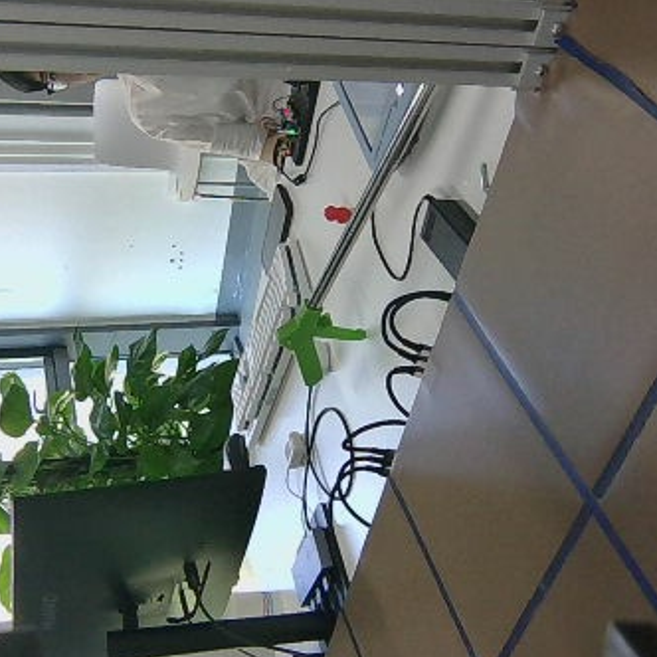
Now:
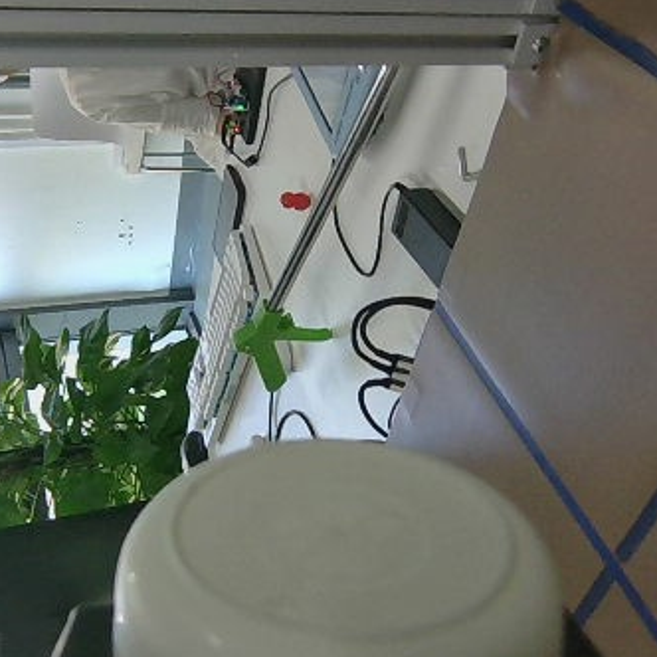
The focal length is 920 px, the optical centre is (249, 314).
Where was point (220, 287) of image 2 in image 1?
[266, 297]
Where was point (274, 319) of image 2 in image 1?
[314, 316]
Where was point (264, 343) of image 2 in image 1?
[304, 338]
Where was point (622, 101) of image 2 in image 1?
[604, 116]
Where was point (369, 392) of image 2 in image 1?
[395, 379]
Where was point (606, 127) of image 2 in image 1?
[591, 138]
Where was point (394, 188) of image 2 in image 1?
[425, 200]
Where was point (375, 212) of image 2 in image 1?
[407, 222]
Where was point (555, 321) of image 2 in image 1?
[549, 301]
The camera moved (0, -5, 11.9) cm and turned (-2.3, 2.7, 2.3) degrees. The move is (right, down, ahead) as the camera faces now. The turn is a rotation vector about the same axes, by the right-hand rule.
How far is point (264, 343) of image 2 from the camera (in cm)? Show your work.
Same point in image 1: (304, 338)
Lens distortion: small
Corrected for the turn = (304, 338) rotated by (2.3, -2.7, -2.3) degrees = (261, 300)
Shift in y = 300 − 343 = -43 px
Pixels from centre = 300 − 314 = -14 px
Depth = (focal length × move down − pixels from centre × move ahead) ÷ shift = (920 × (-5) − (-14) × 11.9) ÷ (-43) = (-4600 − (-166.6)) ÷ (-43) = -4433.4 ÷ (-43) = 103.1 cm
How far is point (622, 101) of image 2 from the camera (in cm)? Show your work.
Same point in image 1: (604, 116)
Lens distortion: small
Corrected for the turn = (604, 116) rotated by (2.3, -2.7, -2.3) degrees = (549, 67)
Shift in x = 549 − 622 = -73 px
Pixels from centre = 549 − 249 = 300 px
Depth = (focal length × move right − pixels from centre × move ahead) ÷ shift = (920 × 0 − 300 × 11.9) ÷ (-73) = (0 − 3570) ÷ (-73) = -3570 ÷ (-73) = 48.9 cm
